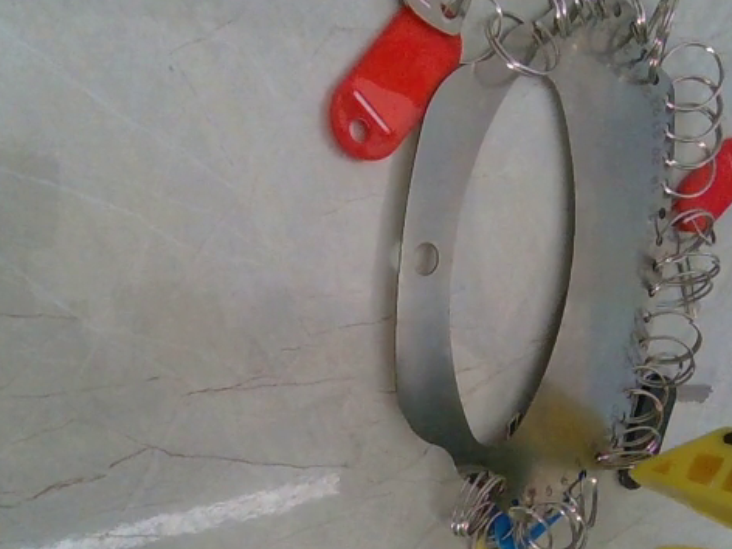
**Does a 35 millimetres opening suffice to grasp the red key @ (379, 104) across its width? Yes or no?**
yes

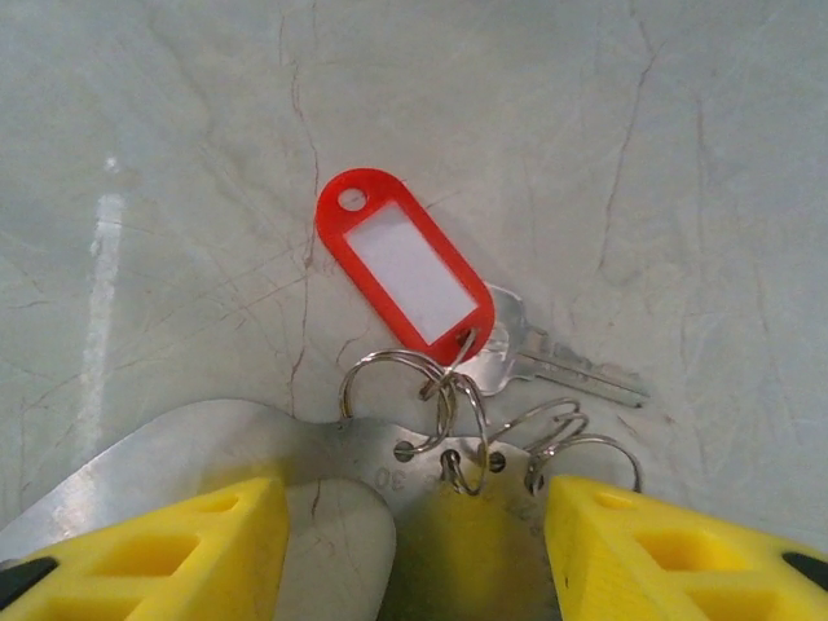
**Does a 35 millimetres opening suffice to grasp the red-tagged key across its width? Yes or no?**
yes

